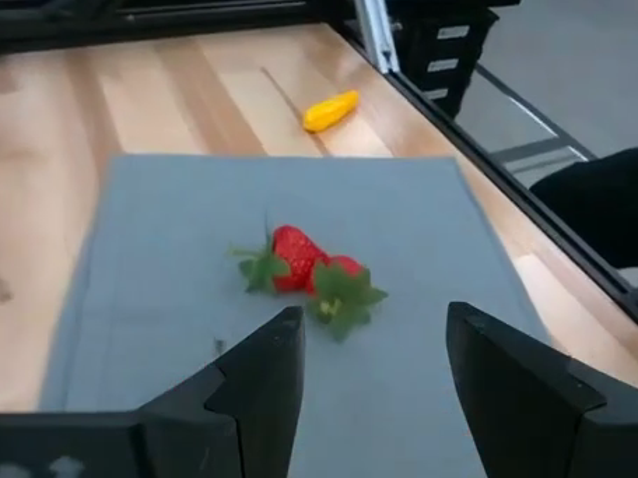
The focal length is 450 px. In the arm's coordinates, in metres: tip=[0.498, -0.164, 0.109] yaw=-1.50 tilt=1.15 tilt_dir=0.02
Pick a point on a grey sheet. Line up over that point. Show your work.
Grey sheet: pixel (160, 211)
Going straight down, the gripper lands at: (330, 476)
Offset right in the image ≈ -0.103 m
Offset up in the image ≈ 0.138 m
Image right, in the arm's axes = (cos(yaw), sin(yaw)) = (cos(-1.50), sin(-1.50)) = (0.071, -0.997)
Image up, in the arm's axes = (-sin(yaw), cos(yaw)) = (0.997, 0.071)
Move = offset right × image right + offset up × image up = -0.103 × (0.071, -0.997) + 0.138 × (0.997, 0.071) = (0.130, 0.112) m
New position = tip + move = (0.498, -0.164) + (0.130, 0.112) = (0.628, -0.052) m
Distance to move = √(0.130² + 0.112²) = 0.172 m
Lined up to begin with (within 0.02 m)? 0.172 ≥ 0.02, so no
